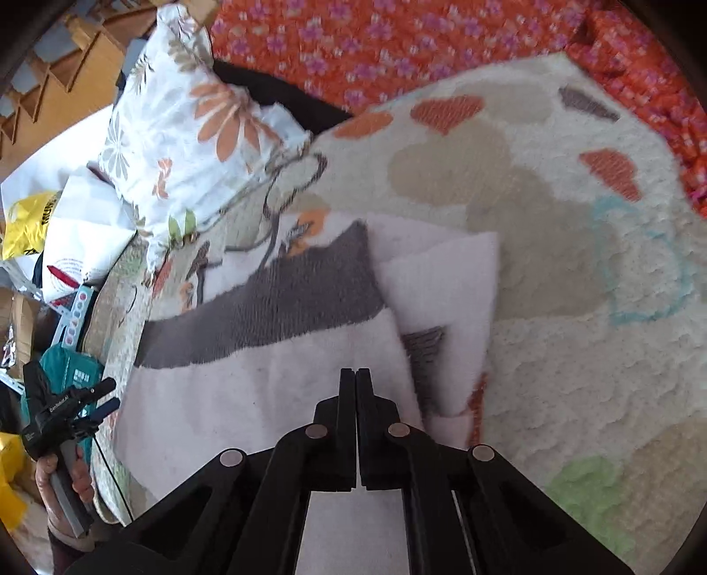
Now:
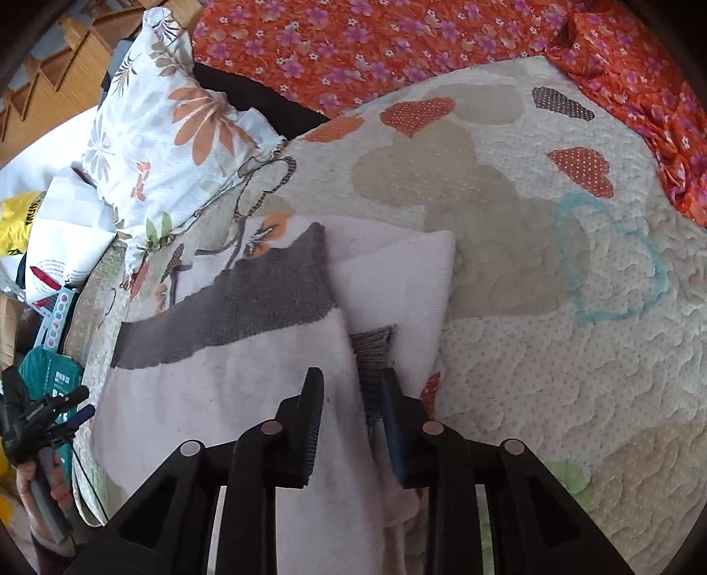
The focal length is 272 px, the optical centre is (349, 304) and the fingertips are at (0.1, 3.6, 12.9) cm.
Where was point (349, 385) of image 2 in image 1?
[403, 386]
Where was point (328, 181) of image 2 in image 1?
[361, 178]
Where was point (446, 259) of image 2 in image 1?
[492, 260]
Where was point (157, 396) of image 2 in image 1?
[188, 398]
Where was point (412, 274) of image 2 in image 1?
[461, 275]
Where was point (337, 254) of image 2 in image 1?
[380, 254]
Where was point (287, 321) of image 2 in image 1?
[334, 321]
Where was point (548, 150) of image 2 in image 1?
[579, 151]
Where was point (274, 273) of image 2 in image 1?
[316, 272]
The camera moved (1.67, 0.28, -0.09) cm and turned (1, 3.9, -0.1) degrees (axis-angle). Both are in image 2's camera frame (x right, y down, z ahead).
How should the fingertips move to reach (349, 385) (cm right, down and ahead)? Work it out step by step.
In image 1: (403, 386)
Lens distortion: too large to triangulate
Estimated depth ≈ 11.9 cm
Right of the camera = (x − centre x) × depth / focal length = (349 − 349) × 11.9 / 272 = 0.0 cm
Down from the camera = (y − centre y) × depth / focal length = (385 − 304) × 11.9 / 272 = 3.5 cm
Offset = (right, down, depth) − fingertips = (0.0, 3.5, 11.9) − (0.1, 3.6, 12.9) = (-0.1, -0.1, -1.0) cm
Between the fingers? yes
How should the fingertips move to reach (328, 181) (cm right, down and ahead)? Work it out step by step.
In image 1: (361, 178)
Lens distortion: too large to triangulate
Estimated depth ≈ 23.9 cm
Right of the camera ≈ -2.0 cm
Down from the camera ≈ -11.7 cm
Offset = (right, down, depth) − fingertips = (-2.0, -11.7, 23.9) − (0.1, 3.6, 12.9) = (-2.1, -15.3, 11.0) cm
Between the fingers? no
